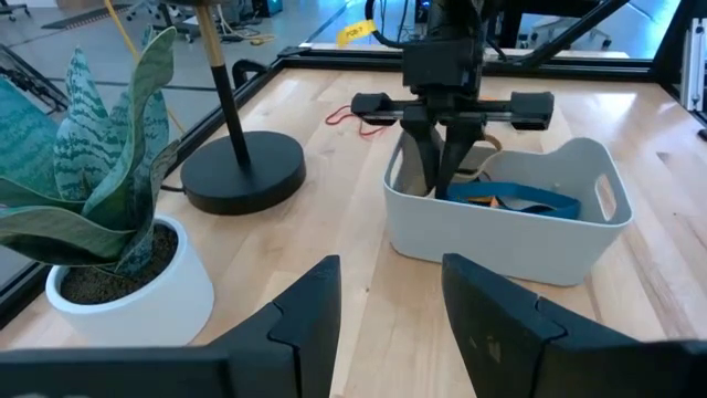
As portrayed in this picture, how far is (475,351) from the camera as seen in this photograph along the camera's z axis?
0.273 ft

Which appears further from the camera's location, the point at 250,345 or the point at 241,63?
the point at 241,63

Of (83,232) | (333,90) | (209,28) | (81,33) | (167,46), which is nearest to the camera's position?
(167,46)

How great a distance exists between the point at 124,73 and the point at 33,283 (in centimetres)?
350.4

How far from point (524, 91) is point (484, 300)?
0.66 meters

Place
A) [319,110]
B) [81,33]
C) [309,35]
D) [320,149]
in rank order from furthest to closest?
[81,33], [309,35], [319,110], [320,149]

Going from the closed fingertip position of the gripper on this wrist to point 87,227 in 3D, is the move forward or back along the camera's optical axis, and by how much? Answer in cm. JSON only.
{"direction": "forward", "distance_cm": 8.5}

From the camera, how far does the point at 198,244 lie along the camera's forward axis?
14.82 inches

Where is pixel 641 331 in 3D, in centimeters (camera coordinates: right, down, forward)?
(22.6, 10.2, 28.0)

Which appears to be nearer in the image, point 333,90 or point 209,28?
point 209,28

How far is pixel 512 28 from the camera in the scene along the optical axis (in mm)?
1099

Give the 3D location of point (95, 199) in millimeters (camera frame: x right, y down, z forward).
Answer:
(-139, -2, 189)

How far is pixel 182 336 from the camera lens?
0.946 ft

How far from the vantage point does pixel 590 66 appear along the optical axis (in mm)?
668

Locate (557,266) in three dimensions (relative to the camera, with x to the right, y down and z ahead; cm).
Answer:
(16.9, 5.4, 29.9)

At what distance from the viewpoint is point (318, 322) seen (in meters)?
0.07

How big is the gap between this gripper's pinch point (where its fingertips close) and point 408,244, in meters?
0.23

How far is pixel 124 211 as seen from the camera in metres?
0.22

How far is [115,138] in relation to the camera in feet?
0.72

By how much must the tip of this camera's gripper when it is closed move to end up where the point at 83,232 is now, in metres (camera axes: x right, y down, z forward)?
(-0.163, -0.002, 0.088)

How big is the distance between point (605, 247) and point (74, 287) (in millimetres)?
399

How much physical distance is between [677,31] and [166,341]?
0.85m

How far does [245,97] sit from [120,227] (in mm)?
470

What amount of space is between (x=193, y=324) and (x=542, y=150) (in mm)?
466

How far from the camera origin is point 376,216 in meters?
0.40

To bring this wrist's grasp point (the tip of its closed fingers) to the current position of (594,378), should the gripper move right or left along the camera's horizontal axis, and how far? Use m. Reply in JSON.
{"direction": "right", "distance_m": 0.022}
